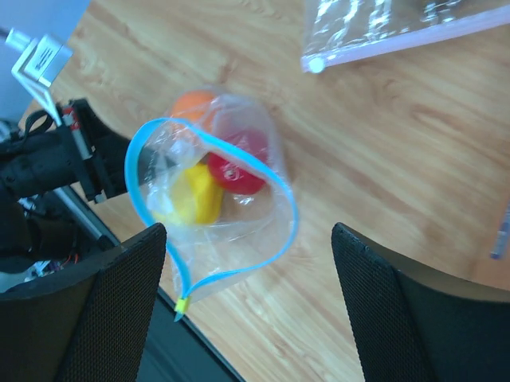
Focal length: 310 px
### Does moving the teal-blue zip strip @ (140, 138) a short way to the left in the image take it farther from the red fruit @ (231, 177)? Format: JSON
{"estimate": "yes"}

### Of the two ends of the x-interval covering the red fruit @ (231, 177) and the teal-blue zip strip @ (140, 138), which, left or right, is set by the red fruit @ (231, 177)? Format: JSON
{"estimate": "right"}

